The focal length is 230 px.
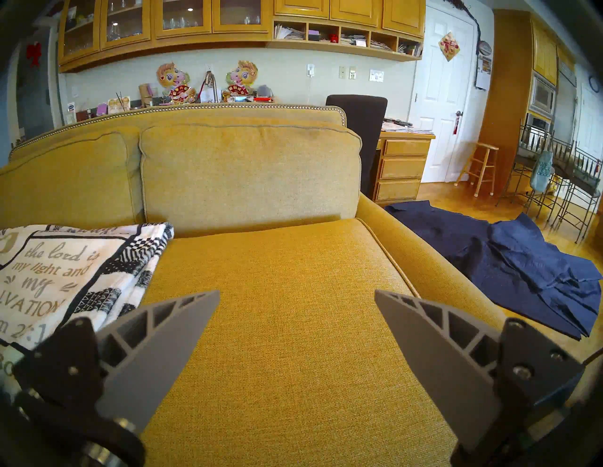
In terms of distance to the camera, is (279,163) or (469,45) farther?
(469,45)

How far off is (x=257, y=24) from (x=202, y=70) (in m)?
0.621

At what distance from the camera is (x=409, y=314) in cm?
8.5

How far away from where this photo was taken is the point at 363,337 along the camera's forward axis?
0.288 metres

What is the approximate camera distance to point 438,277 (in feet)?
1.480

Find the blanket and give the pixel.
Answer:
(58, 271)

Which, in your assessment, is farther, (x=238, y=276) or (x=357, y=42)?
(x=357, y=42)

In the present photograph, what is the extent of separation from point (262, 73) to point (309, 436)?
7.654 ft

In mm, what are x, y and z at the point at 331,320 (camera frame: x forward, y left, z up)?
(311, -48, -124)

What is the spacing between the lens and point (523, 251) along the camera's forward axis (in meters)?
1.513

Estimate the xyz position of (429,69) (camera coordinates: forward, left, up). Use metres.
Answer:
(2.133, -1.415, 1.728)

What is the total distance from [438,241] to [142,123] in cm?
191.3

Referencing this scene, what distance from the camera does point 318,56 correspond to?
1898mm

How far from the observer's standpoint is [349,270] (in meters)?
0.403

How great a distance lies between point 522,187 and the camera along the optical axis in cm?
240.6

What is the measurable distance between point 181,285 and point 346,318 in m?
0.266

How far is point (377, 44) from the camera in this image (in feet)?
5.607

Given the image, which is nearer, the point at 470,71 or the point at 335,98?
the point at 335,98
